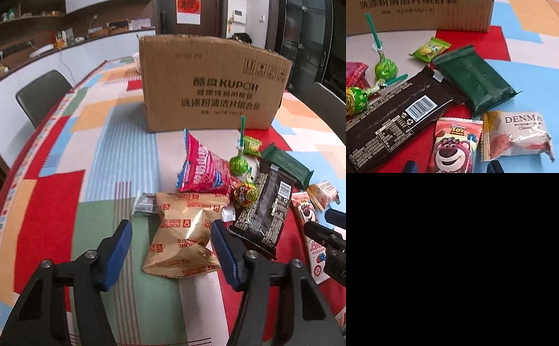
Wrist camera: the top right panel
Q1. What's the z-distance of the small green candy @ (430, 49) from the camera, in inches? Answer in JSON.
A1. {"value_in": 8.3}

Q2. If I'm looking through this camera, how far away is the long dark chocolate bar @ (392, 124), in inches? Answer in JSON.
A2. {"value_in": 5.8}

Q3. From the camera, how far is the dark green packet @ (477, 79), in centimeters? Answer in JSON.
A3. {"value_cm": 18.4}

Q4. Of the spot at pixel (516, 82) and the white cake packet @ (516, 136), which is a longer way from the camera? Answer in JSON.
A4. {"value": "spot at pixel (516, 82)"}

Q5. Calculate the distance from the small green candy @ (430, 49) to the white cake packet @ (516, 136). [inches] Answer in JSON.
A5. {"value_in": 5.4}

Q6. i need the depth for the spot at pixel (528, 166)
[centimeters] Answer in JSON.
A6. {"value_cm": 13.6}

